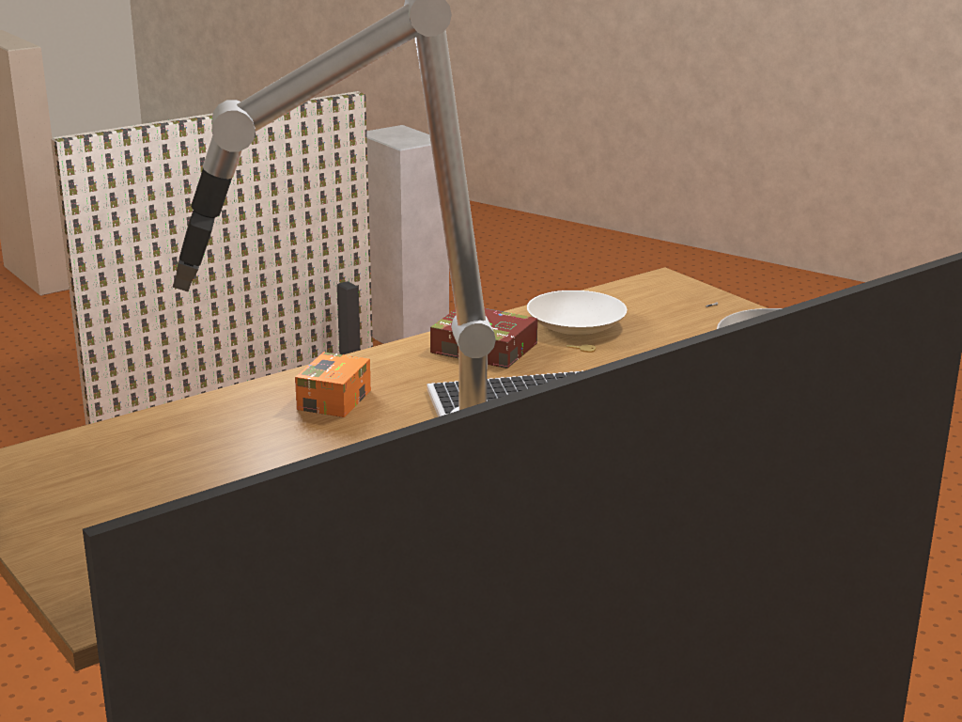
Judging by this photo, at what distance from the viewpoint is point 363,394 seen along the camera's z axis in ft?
7.501

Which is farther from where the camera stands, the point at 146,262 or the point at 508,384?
the point at 146,262

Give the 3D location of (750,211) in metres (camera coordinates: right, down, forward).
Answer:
(1.097, -0.607, 5.625)

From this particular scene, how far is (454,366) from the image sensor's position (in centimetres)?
241.4

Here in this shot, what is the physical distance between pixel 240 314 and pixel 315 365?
1645mm

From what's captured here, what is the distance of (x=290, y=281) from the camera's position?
12.866 ft

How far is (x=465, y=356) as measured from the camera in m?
2.101

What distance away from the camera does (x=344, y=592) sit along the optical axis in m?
1.681

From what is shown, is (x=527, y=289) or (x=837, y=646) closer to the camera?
(x=837, y=646)

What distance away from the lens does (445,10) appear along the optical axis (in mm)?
1873

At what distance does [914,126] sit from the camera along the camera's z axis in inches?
201.97

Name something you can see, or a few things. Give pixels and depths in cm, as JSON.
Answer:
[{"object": "bowl", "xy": [577, 311], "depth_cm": 263.6}]

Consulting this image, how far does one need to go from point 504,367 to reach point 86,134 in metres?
1.556

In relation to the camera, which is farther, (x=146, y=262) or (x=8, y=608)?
(x=146, y=262)

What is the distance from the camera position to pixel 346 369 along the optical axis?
2252 millimetres

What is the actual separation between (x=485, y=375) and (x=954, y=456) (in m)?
2.433

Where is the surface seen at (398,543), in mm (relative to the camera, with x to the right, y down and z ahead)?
(-102, 226, 1709)

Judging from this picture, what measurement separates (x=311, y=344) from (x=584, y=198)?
7.634 ft
